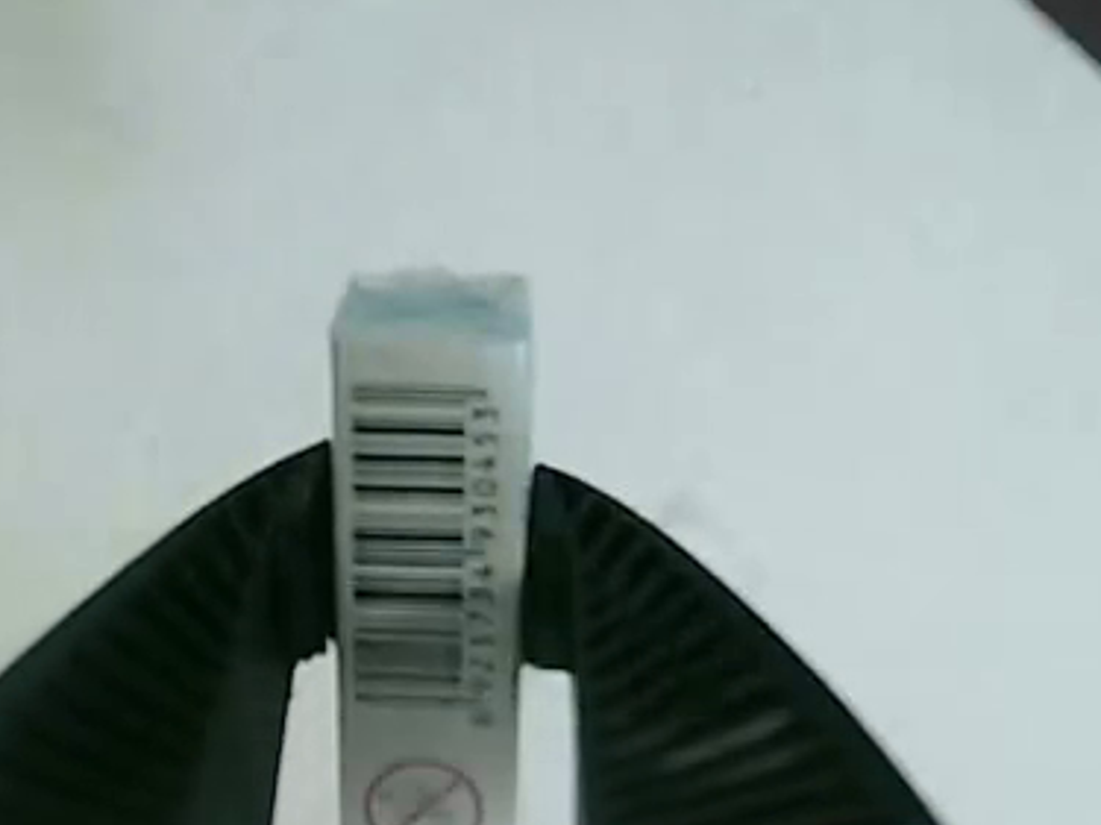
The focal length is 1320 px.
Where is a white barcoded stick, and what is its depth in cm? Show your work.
Location: (430, 368)
Endpoints: (339, 620), (521, 620)
Span in the image = 521 - 339 = 182 px
Physical span ≈ 1.7 cm
Distance from the camera = focal length · physical span / span in the image = 1320 · 1.7 / 182 = 12.3 cm
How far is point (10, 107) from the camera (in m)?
0.26
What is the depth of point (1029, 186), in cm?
32.3
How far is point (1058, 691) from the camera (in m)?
0.30
